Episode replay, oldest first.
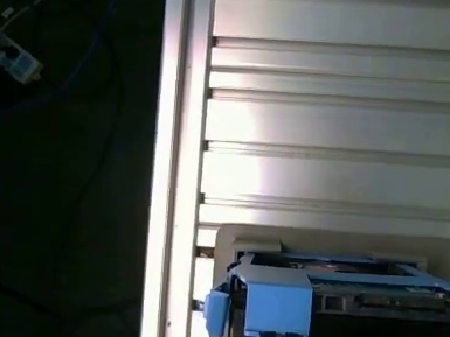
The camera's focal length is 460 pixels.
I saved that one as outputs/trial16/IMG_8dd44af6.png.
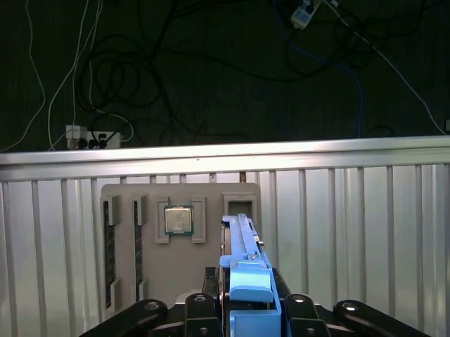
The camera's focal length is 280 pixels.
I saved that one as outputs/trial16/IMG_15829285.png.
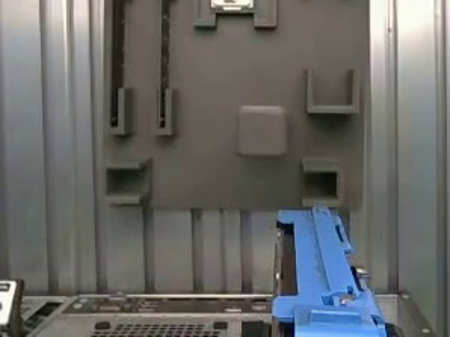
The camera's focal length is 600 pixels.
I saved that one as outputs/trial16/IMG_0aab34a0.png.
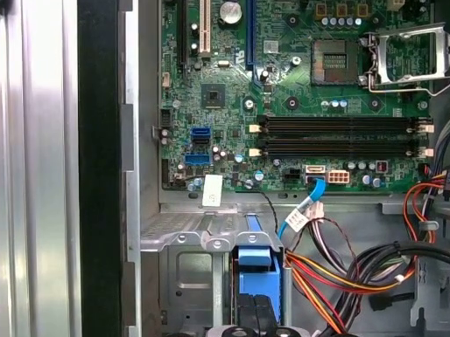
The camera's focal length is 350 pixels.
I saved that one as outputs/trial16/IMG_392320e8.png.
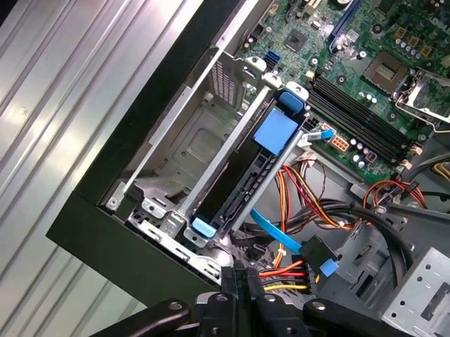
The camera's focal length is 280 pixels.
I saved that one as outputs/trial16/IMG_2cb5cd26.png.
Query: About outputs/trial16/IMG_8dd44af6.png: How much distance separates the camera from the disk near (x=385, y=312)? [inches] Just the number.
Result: 7.1
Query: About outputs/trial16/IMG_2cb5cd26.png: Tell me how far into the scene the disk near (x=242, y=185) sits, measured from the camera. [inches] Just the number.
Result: 7.8
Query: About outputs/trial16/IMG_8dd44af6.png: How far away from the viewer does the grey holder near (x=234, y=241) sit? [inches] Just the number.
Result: 13.0
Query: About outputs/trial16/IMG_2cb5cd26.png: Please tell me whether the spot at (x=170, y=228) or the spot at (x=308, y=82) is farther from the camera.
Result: spot at (x=308, y=82)
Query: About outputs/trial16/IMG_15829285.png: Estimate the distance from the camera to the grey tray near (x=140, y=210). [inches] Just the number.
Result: 13.6
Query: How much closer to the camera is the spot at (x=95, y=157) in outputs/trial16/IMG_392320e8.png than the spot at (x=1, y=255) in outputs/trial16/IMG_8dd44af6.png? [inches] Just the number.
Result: 42.4
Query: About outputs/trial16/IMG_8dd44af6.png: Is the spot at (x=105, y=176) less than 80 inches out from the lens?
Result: yep
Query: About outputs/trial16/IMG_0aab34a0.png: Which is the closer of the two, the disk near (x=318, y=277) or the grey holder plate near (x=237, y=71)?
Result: disk
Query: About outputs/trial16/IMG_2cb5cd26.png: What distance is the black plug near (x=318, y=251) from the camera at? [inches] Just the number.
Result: 5.7
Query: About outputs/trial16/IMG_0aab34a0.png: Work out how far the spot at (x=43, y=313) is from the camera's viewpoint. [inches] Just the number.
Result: 18.5
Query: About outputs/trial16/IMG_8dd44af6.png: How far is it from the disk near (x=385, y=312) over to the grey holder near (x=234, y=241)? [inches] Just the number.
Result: 6.3
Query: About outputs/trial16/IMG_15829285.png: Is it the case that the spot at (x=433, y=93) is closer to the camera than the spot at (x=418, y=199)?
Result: nope
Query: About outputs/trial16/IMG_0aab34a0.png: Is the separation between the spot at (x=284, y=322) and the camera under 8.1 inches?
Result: yep
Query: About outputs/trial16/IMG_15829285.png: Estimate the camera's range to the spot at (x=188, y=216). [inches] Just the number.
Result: 13.9
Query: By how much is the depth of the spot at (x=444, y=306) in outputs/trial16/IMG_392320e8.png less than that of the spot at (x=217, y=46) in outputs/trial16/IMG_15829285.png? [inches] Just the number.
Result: 36.4
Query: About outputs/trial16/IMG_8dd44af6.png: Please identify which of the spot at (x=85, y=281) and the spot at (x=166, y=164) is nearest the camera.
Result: spot at (x=166, y=164)
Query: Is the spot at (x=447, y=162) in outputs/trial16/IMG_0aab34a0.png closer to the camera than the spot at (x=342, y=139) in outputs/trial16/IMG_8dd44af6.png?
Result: nope
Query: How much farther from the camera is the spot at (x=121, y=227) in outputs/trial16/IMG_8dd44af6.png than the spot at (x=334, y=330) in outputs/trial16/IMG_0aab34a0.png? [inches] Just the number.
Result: 42.7
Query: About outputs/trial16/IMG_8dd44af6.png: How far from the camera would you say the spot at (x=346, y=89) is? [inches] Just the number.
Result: 13.5
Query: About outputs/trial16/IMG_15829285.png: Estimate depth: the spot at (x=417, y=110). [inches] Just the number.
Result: 48.3
